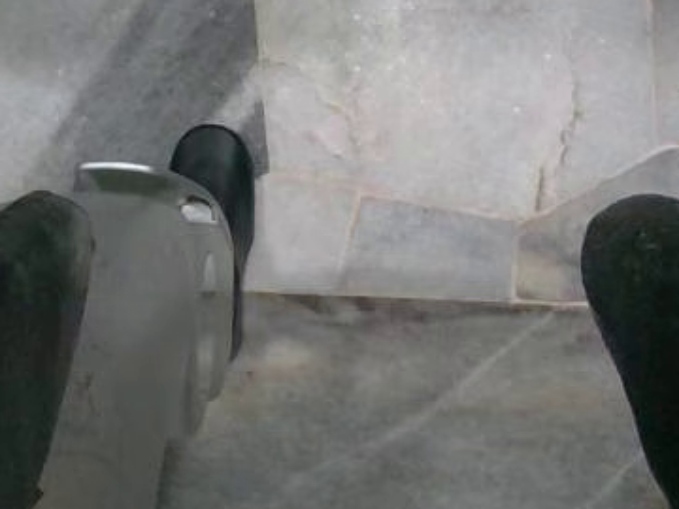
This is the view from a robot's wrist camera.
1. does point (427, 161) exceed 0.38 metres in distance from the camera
Yes.
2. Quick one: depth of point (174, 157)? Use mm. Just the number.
619
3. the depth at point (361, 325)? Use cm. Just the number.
67.2
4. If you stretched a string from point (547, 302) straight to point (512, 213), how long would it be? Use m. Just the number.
0.083
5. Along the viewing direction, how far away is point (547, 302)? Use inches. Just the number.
26.6
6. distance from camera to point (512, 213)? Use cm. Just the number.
65.6
